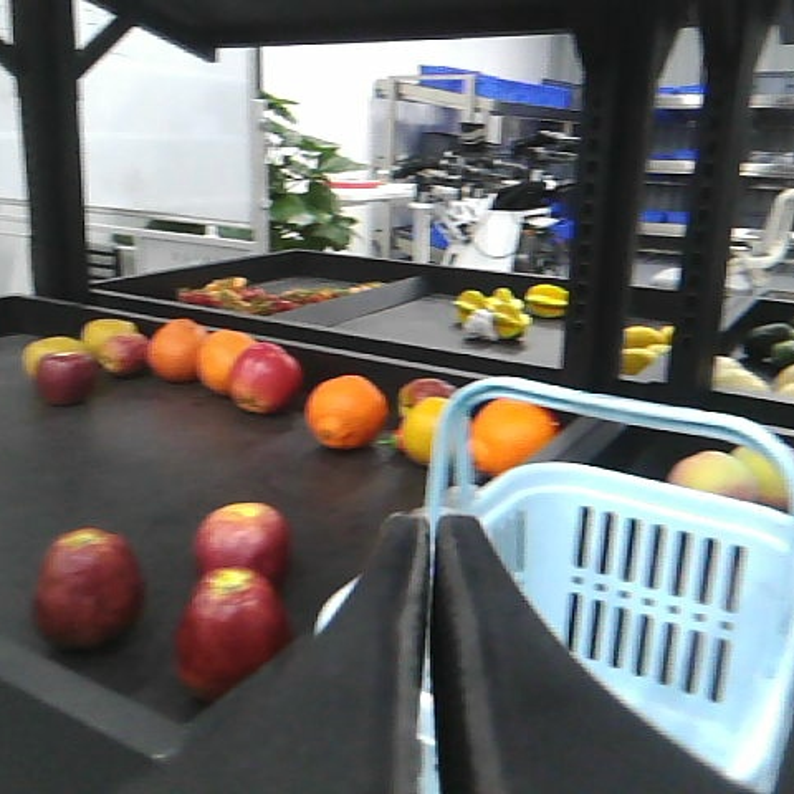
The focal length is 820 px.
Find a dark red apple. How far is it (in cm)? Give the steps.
Location: (91, 586)
Edges: (88, 528), (88, 647)
Size in the image = 647 - 528 = 119 px
Real size ≈ 8.2 cm
Distance from the camera = focal length * real size / size in the image = 820 * 8.2 / 119 = 56.5 cm
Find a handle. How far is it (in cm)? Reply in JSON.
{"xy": [452, 455], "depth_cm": 47.7}
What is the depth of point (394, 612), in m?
0.087
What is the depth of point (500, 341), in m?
1.545
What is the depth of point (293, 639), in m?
0.611
